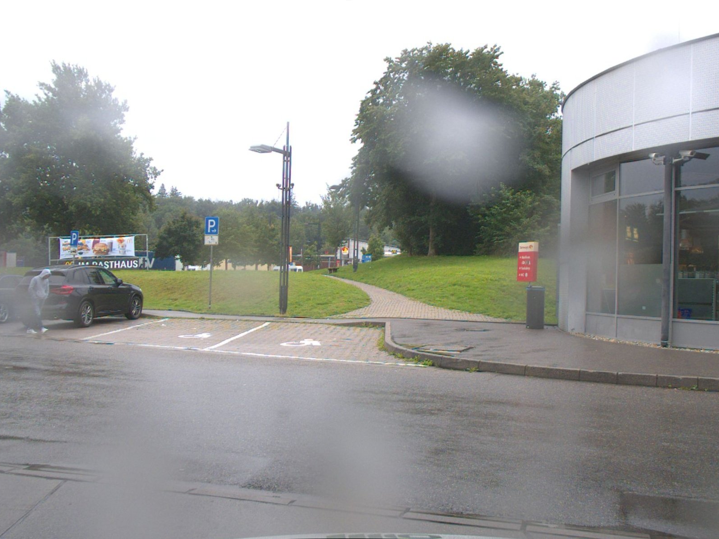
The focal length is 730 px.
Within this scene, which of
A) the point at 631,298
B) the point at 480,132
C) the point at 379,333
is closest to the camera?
the point at 631,298

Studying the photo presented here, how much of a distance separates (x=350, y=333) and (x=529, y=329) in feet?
13.6

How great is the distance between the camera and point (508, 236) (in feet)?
137

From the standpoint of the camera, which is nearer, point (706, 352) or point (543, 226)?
point (706, 352)

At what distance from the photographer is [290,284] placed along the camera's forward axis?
2811cm

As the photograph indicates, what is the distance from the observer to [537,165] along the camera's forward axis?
137ft

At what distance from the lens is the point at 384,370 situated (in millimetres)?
11245

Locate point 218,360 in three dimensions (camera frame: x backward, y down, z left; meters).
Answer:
(-12.60, 1.51, 2.45)

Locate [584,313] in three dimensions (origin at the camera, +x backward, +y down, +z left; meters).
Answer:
(-16.96, 0.98, -5.22)

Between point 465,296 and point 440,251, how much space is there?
24.4 m

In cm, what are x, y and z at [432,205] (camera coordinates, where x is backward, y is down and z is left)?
(-4649, -387, -464)

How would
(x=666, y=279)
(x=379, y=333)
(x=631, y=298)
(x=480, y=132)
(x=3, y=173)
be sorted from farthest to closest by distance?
(x=3, y=173)
(x=480, y=132)
(x=379, y=333)
(x=631, y=298)
(x=666, y=279)

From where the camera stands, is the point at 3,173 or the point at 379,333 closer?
the point at 379,333

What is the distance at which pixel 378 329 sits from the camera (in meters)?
18.6

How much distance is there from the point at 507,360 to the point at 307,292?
15.6 m

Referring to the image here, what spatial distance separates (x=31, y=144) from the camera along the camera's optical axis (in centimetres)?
4973

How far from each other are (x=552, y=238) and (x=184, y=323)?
82.3ft

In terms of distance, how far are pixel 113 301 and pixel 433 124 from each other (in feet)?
79.9

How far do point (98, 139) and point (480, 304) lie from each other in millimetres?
33366

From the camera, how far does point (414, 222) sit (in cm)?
4508

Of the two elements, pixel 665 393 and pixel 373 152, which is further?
pixel 373 152

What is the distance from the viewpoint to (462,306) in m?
23.4

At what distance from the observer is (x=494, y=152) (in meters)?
48.1
